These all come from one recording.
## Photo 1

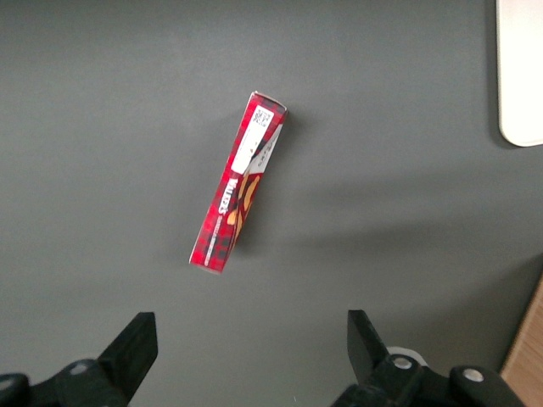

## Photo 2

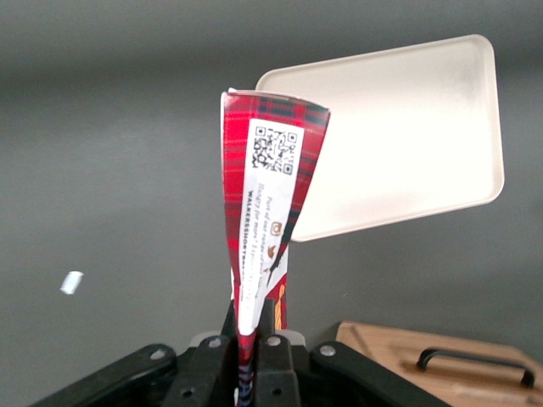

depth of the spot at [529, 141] 21.3 inches.
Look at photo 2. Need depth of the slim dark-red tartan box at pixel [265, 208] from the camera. 4.5 inches.
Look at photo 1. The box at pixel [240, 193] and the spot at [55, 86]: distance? 12.2 inches.
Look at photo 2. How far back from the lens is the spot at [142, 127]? 19.4 inches.
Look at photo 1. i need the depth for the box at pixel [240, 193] 15.4 inches.
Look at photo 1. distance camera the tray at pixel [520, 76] 16.2 inches.
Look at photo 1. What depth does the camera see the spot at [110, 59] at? 17.3 inches.
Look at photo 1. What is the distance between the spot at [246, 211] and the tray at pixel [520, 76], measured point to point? 15.4 inches.
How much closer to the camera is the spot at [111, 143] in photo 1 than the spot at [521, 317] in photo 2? 4.7 inches.
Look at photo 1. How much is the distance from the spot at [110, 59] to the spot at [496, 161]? 21.2 inches.
